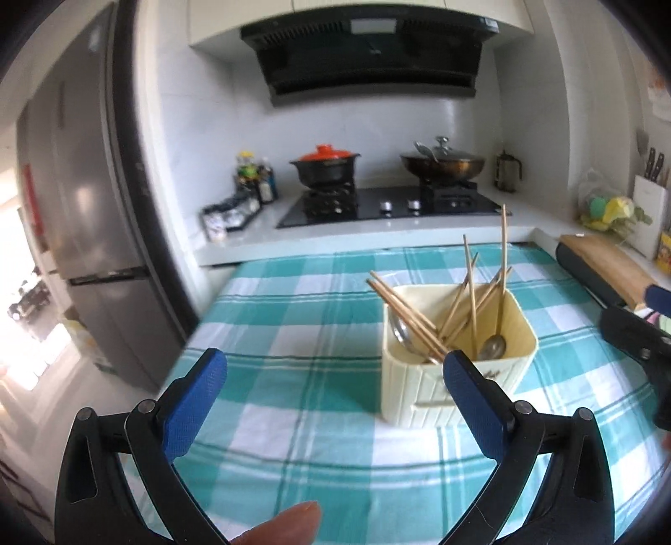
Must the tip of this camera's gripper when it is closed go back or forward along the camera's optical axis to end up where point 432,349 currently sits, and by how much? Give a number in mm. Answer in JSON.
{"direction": "forward", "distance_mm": 145}

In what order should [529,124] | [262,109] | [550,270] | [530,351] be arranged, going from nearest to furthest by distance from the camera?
[530,351] < [550,270] < [529,124] < [262,109]

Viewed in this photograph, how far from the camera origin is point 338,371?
0.359 metres

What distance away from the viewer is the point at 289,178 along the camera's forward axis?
1127 mm

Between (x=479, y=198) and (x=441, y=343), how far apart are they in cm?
77.9

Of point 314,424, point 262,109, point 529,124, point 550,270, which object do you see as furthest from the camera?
point 262,109

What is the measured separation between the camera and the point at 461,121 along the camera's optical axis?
925mm

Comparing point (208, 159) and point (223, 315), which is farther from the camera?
point (208, 159)

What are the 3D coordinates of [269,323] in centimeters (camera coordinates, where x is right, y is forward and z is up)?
(-11.8, 47.0, -8.6)

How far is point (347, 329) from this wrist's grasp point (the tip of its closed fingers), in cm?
30.9

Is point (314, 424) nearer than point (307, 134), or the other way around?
point (314, 424)

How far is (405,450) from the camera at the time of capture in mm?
240

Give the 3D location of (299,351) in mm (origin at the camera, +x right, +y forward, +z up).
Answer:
(-55, 401, -119)

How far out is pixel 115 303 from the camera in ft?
2.554

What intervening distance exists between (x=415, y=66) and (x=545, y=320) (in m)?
0.979

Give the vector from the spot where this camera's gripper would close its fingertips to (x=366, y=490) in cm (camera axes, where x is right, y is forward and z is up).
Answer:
(3.5, 7.3, -19.0)

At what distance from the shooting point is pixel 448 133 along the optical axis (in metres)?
0.964

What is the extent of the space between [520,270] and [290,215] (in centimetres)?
71.1

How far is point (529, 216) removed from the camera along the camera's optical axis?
2.131 feet

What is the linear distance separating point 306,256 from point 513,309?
0.522 meters

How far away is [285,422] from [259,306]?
0.277 meters

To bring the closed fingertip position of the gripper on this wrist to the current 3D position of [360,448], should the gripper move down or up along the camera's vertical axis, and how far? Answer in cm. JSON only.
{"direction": "down", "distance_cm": 16.2}

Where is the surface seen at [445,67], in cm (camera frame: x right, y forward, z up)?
(44.6, 70.3, 83.5)

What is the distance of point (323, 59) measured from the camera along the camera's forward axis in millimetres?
720

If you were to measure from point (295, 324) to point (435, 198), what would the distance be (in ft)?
2.104

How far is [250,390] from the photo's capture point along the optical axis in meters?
0.340
